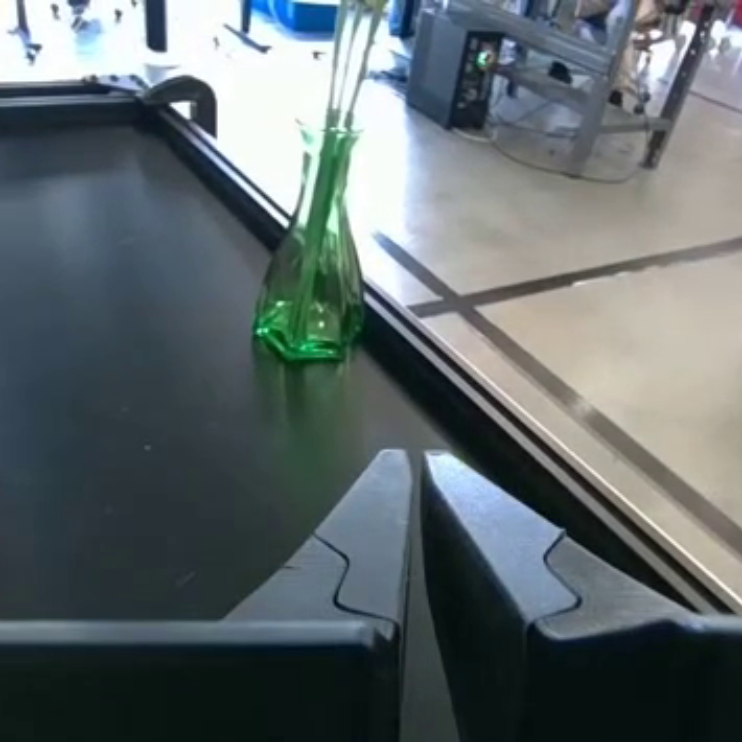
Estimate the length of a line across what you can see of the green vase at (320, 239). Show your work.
Physical span: about 12.5 cm
Endpoints: (303, 360), (336, 128)
Span in pixels = sqrt((336 - 303)^2 + (360 - 128)^2) = 234 px
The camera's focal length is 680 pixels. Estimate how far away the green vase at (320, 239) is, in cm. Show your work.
Depth = focal length * physical span / span in pixels = 680 * 12.5 / 234 = 36.3 cm
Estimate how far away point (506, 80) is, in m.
3.452
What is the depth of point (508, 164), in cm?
315.4
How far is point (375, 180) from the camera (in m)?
2.799
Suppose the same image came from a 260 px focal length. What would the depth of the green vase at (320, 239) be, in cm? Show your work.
Depth = focal length * physical span / span in pixels = 260 * 12.5 / 234 = 13.9 cm
